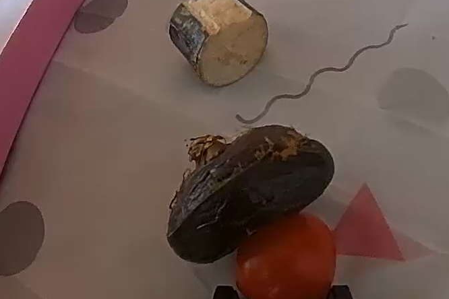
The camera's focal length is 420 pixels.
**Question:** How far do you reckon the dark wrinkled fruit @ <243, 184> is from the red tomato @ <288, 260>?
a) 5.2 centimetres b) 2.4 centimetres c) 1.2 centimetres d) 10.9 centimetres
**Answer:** b) 2.4 centimetres

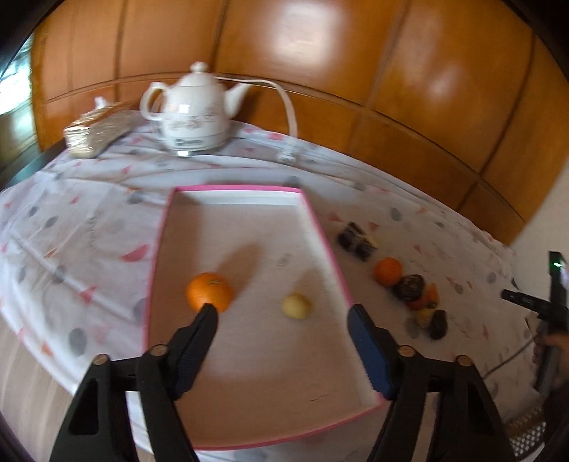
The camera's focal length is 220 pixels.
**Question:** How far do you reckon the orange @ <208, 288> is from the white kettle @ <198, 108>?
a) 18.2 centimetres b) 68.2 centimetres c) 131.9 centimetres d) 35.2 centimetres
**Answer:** d) 35.2 centimetres

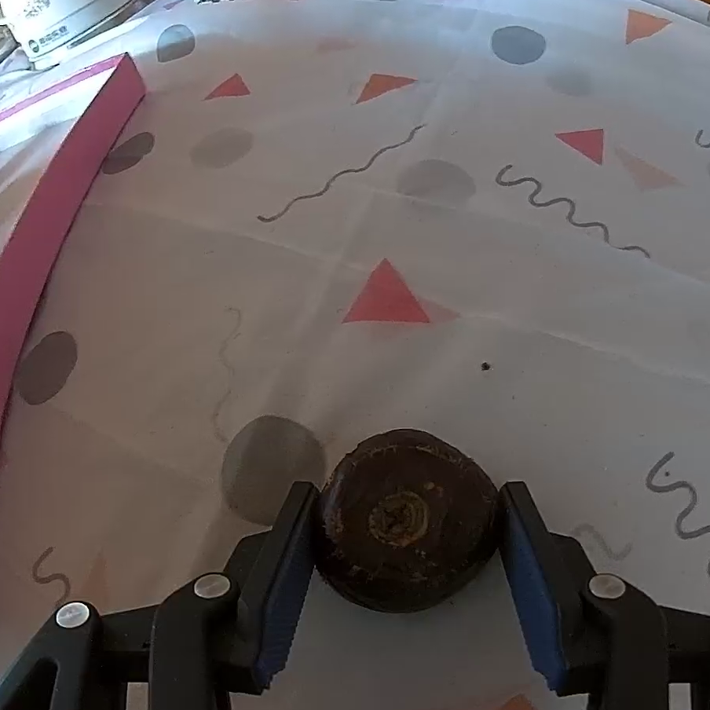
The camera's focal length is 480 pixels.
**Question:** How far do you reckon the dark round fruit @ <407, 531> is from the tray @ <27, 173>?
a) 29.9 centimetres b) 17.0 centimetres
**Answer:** a) 29.9 centimetres

